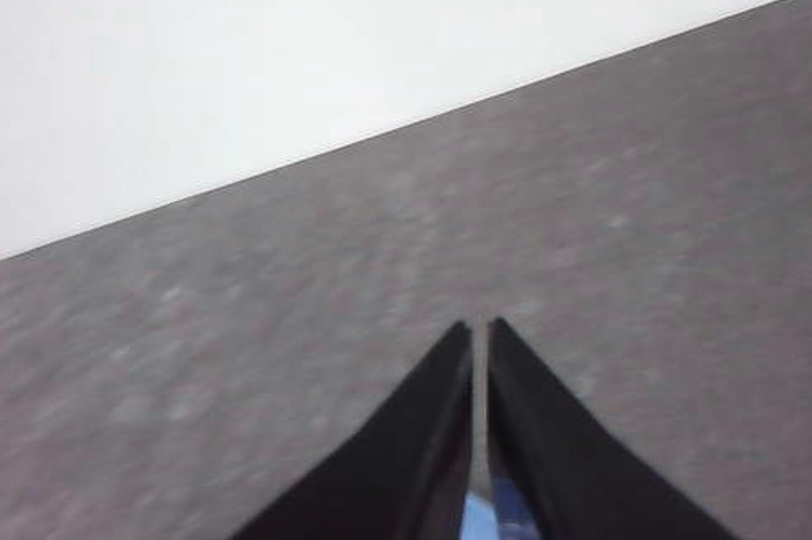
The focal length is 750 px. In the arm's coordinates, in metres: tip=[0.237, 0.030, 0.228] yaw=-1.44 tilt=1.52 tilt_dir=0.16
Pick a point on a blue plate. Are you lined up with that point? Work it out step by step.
Blue plate: pixel (481, 535)
Where the gripper would land if lowered straight down: below the picture
Gap right in the picture: about -0.087 m
Gap up in the picture: about 0.135 m
Picture right, in the arm's axes = (cos(yaw), sin(yaw)) = (cos(-1.44), sin(-1.44)) = (0.130, -0.991)
Picture up, in the arm's axes = (-sin(yaw), cos(yaw)) = (0.991, 0.130)
Move = gap right * picture right + gap up * picture up = -0.087 * (0.130, -0.991) + 0.135 * (0.991, 0.130) = (0.122, 0.104) m
Target = tip + move = (0.237, 0.030) + (0.122, 0.104) = (0.359, 0.134) m
Length of the move = sqrt(0.122^2 + 0.104^2) = 0.160 m
Lined up (within 0.02 m)? 0.160 >= 0.02, so no
